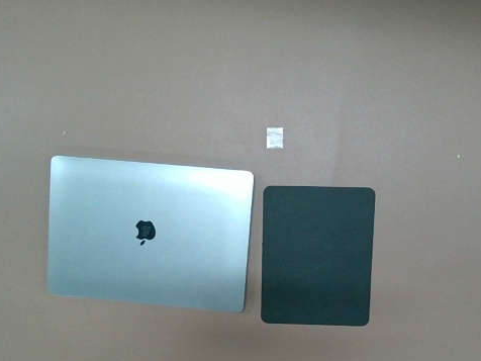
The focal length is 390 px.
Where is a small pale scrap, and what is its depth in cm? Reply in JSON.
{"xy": [274, 132], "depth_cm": 56.9}
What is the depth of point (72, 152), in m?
0.586
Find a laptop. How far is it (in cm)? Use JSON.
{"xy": [143, 232], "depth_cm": 58.4}
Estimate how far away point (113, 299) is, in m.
0.602
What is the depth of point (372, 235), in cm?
57.7
